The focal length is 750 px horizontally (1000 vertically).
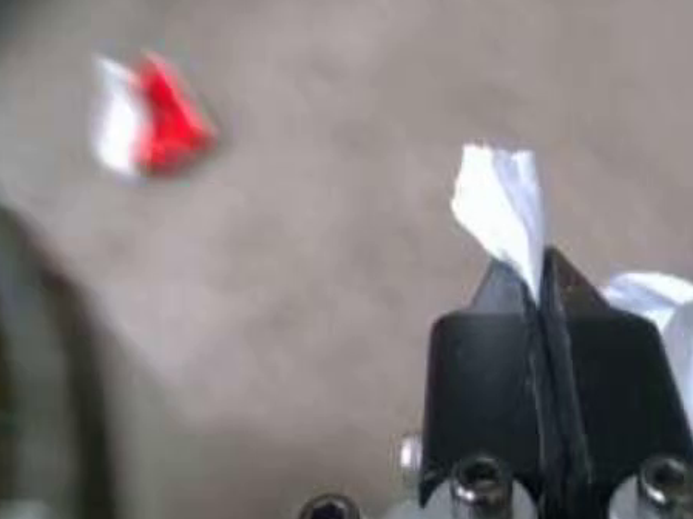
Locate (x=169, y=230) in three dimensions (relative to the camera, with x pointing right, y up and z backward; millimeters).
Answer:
(-197, 23, -902)

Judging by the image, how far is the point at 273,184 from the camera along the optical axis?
2.900ft

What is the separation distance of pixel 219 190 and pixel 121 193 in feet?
0.478

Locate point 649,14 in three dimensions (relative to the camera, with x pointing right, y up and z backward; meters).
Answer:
(0.337, 0.205, -0.798)

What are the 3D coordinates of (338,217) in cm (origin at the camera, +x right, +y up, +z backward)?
(-0.4, 3.4, -82.6)

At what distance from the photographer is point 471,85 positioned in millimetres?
838

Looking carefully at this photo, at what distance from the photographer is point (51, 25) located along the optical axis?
3.710ft

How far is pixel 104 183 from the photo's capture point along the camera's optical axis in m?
0.961

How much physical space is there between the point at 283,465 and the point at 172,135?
0.357 m

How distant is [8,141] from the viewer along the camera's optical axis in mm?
1053

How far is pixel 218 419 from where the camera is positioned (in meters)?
0.737

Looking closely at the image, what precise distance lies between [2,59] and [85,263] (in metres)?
0.364

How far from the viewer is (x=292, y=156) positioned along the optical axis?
34.78 inches

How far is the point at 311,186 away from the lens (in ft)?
2.814

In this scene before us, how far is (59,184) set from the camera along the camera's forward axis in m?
0.982
